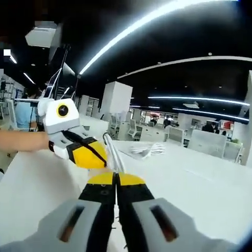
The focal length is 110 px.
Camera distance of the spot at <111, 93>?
It's roughly 16.2ft from the lens.
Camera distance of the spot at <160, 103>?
It's roughly 17.7ft from the lens.
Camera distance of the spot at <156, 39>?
It's roughly 6.5ft from the lens.
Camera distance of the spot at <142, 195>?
It's roughly 0.2ft from the lens.
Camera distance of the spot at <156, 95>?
It's roughly 17.0ft from the lens.
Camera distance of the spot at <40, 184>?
It's roughly 0.5ft from the lens.
